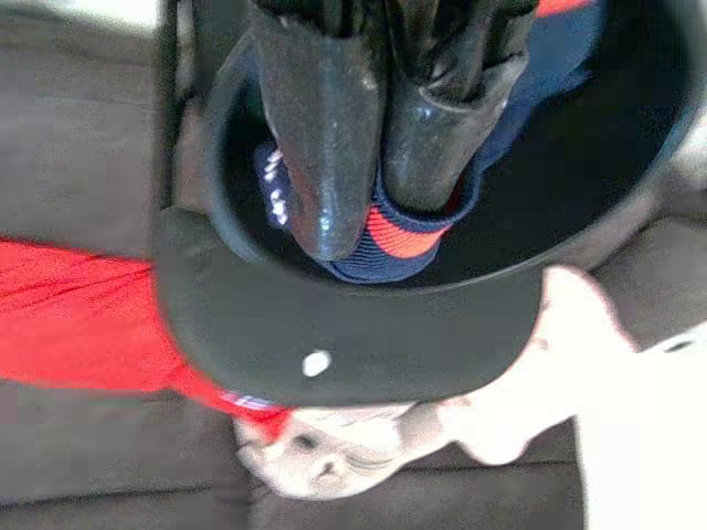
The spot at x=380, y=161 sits 7 centimeters from the camera.
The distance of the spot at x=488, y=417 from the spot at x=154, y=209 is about 70 centimeters.
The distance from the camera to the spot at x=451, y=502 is 95 centimeters.
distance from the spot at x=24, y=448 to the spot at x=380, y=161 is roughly 104 centimeters
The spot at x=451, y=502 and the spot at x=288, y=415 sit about 43 centimeters from each other.
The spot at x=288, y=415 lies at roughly 82 centimeters from the camera.
